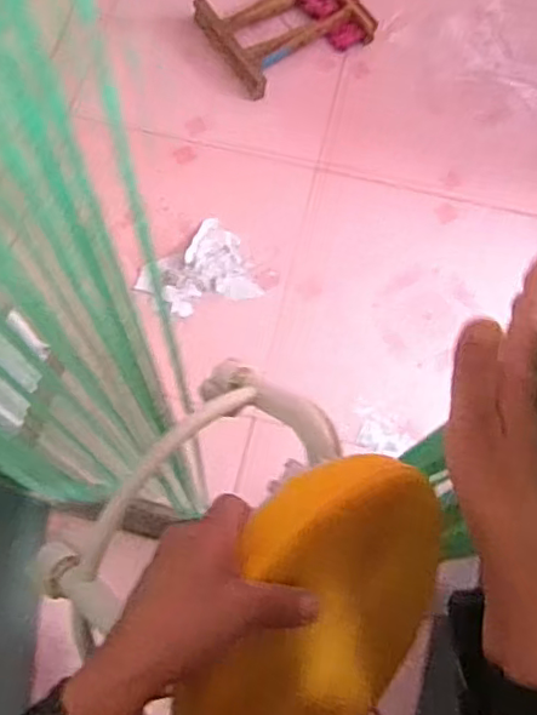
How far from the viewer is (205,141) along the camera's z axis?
156.2 centimetres

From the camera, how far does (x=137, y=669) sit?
35.8cm

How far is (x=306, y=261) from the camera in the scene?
4.832ft

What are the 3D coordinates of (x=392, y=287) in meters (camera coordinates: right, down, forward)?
(0.255, -0.146, 1.461)

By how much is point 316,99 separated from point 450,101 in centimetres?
29.5

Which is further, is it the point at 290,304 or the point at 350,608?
the point at 290,304

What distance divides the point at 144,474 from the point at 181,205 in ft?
3.700

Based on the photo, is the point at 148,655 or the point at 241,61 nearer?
the point at 148,655

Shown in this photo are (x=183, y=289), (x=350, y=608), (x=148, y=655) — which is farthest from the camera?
(x=183, y=289)

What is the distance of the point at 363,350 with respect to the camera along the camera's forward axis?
1.409m

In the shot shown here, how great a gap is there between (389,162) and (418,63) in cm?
25.1

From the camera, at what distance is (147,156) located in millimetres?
1539

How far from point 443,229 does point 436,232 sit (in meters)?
0.014

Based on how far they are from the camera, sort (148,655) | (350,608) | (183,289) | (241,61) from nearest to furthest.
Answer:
(148,655) < (350,608) < (183,289) < (241,61)

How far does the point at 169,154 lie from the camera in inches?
60.95

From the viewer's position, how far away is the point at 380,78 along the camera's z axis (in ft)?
5.283

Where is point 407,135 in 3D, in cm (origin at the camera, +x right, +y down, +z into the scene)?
(31.1, -50.1, 156.6)

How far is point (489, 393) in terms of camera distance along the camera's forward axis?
1.222 ft

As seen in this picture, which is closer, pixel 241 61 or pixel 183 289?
pixel 183 289

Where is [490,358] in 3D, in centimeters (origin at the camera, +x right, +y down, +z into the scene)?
(11.7, 0.0, 37.8)

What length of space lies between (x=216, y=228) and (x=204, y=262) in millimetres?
87

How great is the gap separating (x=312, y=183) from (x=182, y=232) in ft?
1.033

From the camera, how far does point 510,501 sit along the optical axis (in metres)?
0.362
